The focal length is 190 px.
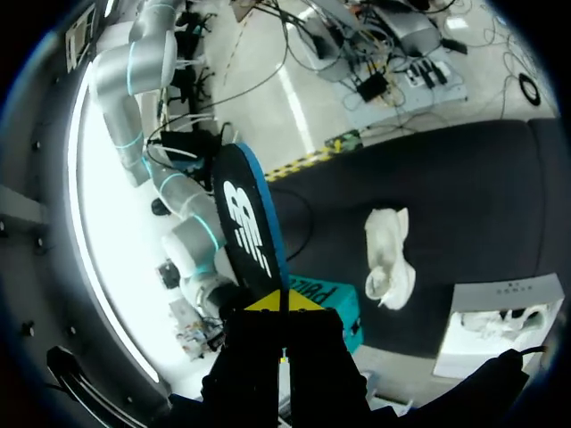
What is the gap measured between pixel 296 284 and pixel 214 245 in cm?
41.7

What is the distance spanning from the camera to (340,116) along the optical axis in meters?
1.154

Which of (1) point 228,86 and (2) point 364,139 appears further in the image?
(1) point 228,86

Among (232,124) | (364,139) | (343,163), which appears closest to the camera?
(343,163)

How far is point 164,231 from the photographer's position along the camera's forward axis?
251.0 centimetres

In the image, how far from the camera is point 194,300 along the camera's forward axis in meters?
0.319

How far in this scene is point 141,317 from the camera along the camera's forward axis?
6.739ft

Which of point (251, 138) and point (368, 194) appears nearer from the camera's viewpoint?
point (368, 194)

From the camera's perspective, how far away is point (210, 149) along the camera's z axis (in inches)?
82.81

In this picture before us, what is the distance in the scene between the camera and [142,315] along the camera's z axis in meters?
2.073

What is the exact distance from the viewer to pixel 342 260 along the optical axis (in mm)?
572

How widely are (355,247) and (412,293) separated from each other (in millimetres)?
224

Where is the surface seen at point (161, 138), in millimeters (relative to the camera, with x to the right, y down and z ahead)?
(-1354, -876, 1576)

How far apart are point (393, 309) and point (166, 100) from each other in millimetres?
3437

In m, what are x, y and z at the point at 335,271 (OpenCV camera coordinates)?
(0.163, 0.178, 0.610)

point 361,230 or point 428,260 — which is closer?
point 428,260

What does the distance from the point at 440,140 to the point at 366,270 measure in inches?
16.11

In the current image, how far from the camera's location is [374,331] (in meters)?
0.540

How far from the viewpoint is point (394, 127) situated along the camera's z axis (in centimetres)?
87.1

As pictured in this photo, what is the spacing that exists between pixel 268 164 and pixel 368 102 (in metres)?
1.199

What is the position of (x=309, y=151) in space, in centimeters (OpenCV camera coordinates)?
(18.1, -55.9, 146.5)

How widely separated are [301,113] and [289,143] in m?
0.296

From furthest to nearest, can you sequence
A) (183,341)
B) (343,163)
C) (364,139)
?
1. (183,341)
2. (364,139)
3. (343,163)
